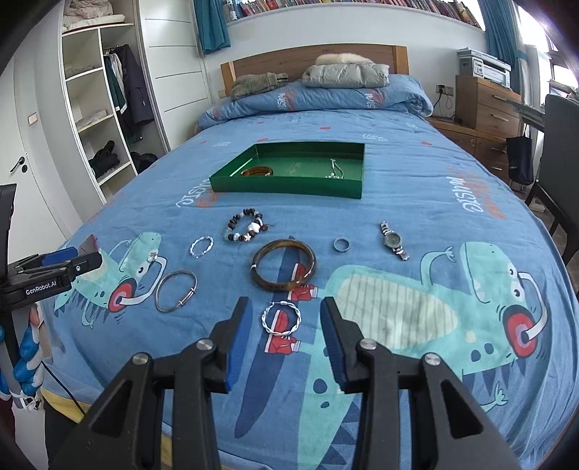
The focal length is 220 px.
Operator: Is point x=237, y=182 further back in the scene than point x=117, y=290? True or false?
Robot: true
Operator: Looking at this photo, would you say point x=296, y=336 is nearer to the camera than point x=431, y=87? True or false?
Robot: true
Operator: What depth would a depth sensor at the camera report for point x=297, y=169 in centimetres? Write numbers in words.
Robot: forty-six centimetres
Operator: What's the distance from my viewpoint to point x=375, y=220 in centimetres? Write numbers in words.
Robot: thirty centimetres
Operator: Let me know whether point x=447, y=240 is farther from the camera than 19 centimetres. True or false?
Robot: true
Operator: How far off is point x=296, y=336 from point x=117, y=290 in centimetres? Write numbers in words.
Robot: thirty-one centimetres
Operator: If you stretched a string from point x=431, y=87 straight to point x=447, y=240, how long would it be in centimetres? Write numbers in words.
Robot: one hundred eighty-four centimetres
